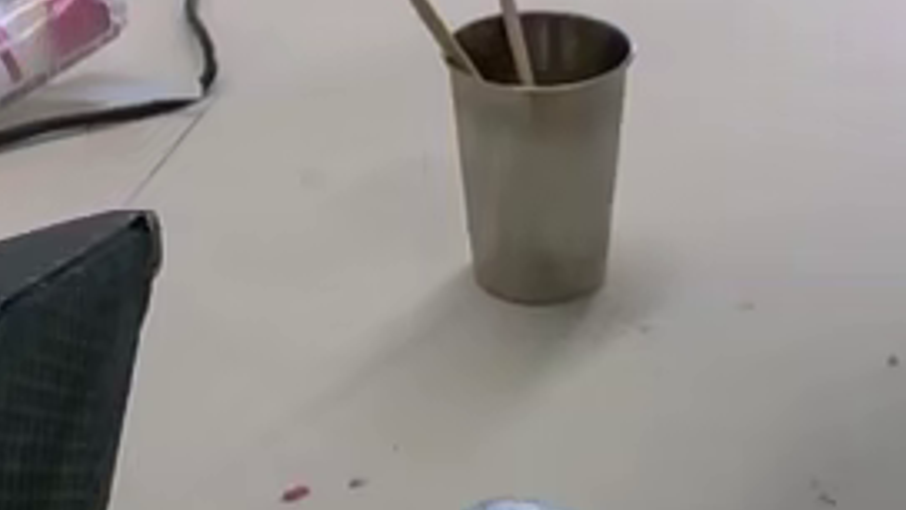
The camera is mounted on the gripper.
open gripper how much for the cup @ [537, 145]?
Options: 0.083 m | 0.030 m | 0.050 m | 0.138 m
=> 0.050 m
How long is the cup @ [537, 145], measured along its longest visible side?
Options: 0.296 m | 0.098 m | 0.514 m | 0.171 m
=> 0.098 m
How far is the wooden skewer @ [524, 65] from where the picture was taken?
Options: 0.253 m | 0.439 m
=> 0.439 m
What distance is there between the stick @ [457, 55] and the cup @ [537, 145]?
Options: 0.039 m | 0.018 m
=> 0.039 m
